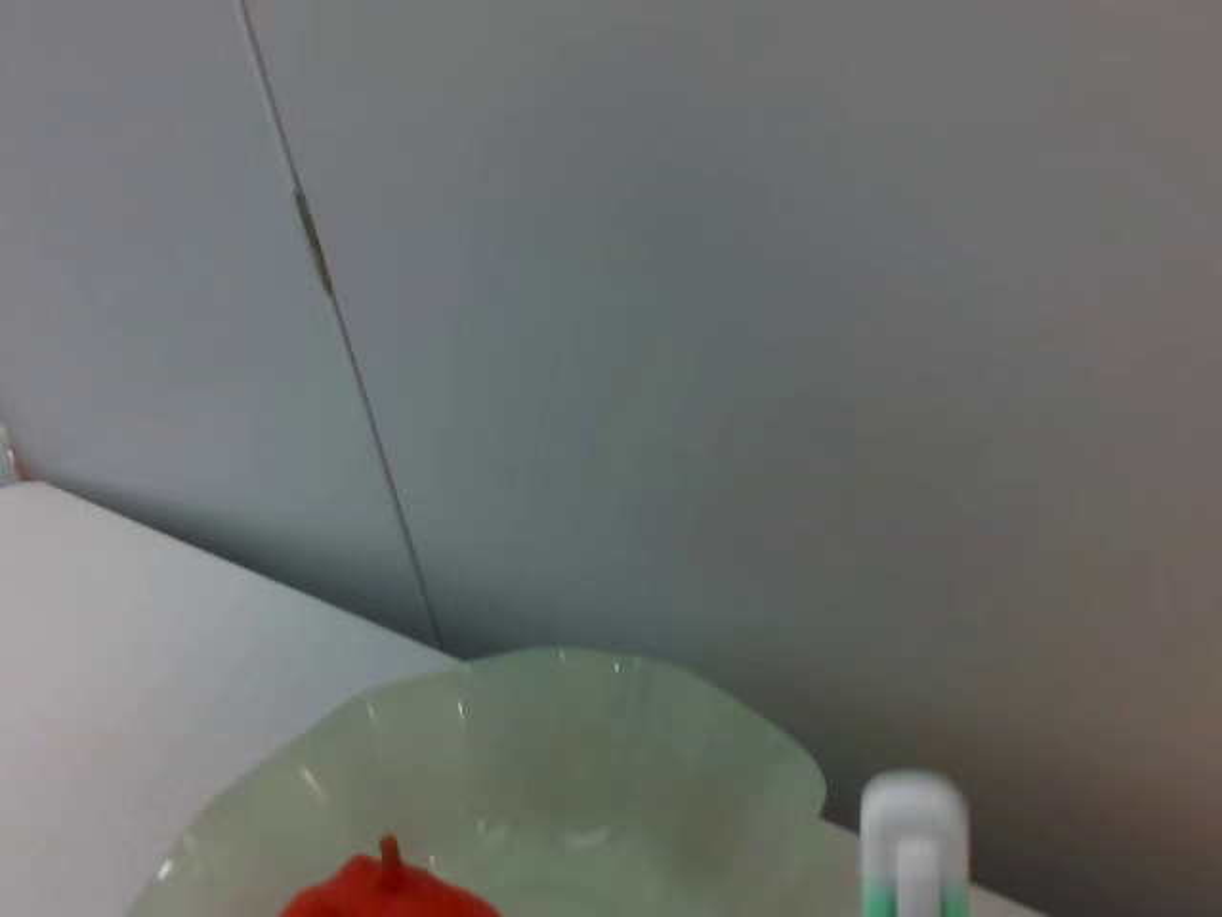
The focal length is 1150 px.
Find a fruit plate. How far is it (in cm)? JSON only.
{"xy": [562, 782], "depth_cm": 42.2}
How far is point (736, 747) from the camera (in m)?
0.380
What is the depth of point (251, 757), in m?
0.498
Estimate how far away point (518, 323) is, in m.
0.442
